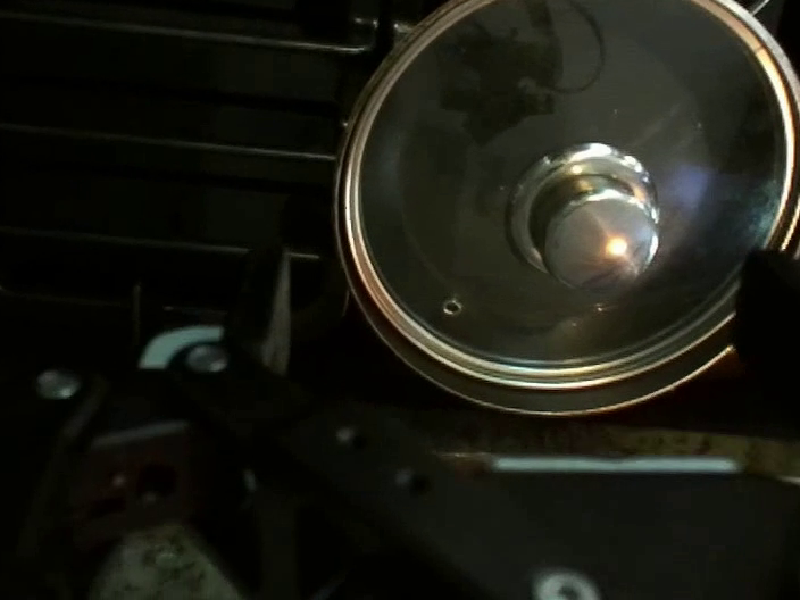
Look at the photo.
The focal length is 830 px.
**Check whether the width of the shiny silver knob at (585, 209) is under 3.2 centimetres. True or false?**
False.

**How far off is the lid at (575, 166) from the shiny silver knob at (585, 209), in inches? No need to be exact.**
approx 1 inch

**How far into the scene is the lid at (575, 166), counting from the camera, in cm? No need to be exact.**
Around 33 centimetres.

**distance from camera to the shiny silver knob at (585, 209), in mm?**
I'd estimate 314 millimetres.

